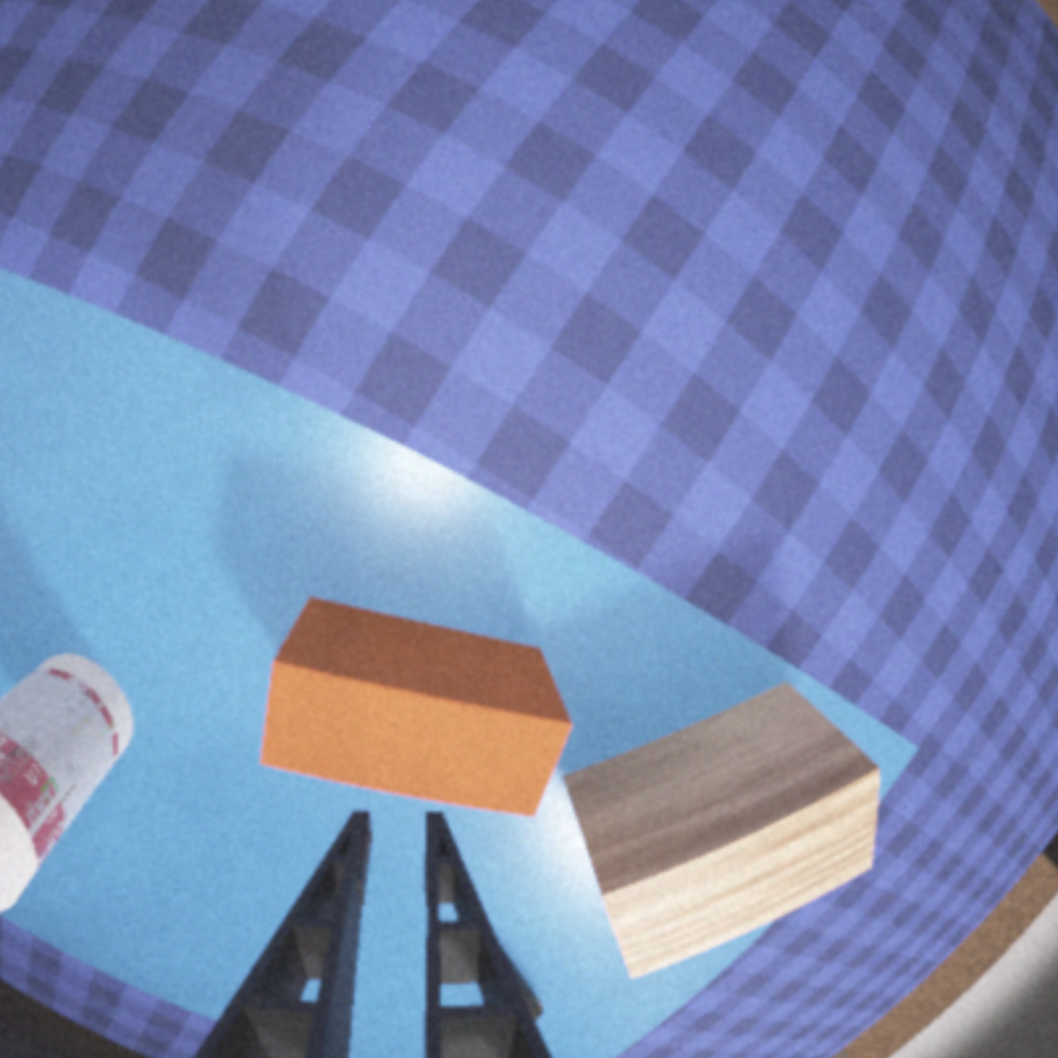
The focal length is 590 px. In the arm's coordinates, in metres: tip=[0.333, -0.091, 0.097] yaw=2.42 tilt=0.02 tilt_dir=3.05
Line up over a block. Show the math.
Block: pixel (413, 710)
Where the gripper would land: (404, 726)
Offset right in the image ≈ 0.003 m
Offset up in the image ≈ 0.006 m
Image right, in the arm's axes = (cos(yaw), sin(yaw)) = (cos(2.42), sin(2.42)) = (-0.751, 0.661)
Image up, in the arm's axes = (-sin(yaw), cos(yaw)) = (-0.661, -0.751)
Move = offset right × image right + offset up × image up = 0.003 × (-0.751, 0.661) + 0.006 × (-0.661, -0.751) = (-0.006, -0.003) m
Goal = tip + move = (0.333, -0.091) + (-0.006, -0.003) = (0.327, -0.094) m
Distance to move = √((-0.006)² + (-0.003)²) = 0.007 m
Lined up before the move (within 0.02 m)? 0.007 < 0.02, so yes
